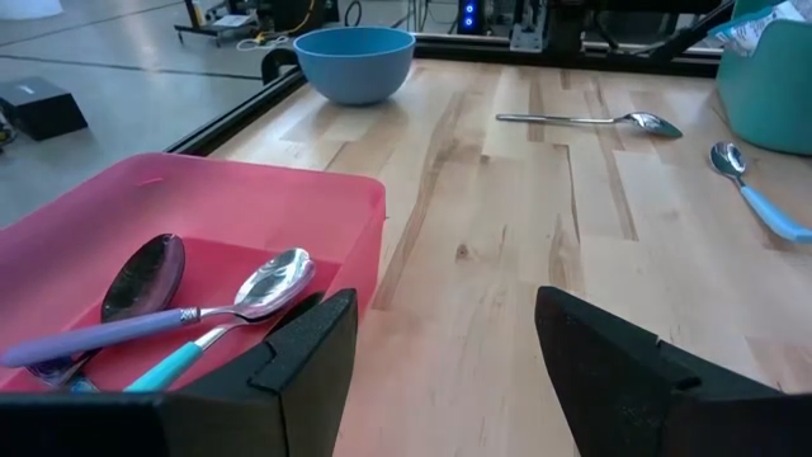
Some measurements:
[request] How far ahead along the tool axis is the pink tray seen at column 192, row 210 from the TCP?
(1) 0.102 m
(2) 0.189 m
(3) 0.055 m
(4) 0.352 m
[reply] 2
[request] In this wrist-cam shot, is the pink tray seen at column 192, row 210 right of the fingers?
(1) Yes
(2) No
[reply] 2
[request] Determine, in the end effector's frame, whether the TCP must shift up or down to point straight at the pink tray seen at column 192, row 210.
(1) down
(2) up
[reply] 1
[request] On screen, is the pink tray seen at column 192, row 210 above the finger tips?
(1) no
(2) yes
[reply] 2
